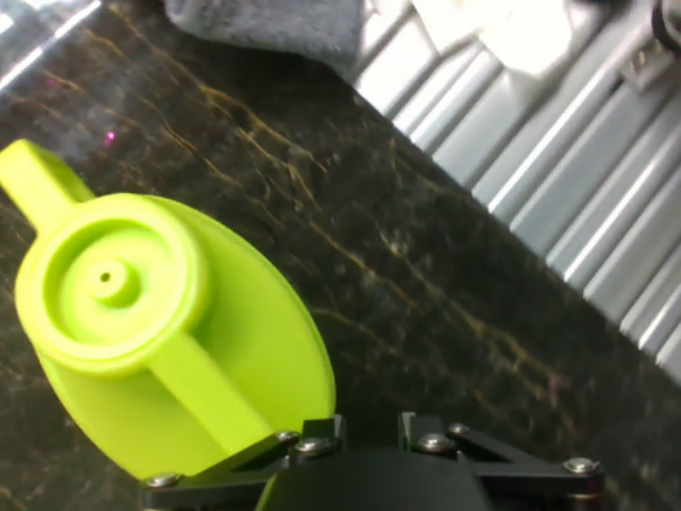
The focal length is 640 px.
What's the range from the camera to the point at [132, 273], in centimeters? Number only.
31.0
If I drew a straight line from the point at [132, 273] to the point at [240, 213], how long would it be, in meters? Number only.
0.171
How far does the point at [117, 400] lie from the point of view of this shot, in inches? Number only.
12.3
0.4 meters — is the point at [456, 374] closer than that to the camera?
nope
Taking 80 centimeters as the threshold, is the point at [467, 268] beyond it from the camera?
nope
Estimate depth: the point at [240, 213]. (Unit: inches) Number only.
18.7
